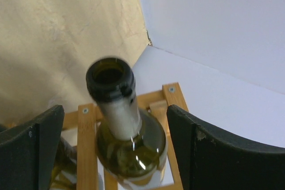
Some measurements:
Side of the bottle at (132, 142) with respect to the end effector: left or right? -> right
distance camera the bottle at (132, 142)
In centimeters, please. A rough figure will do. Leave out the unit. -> 17
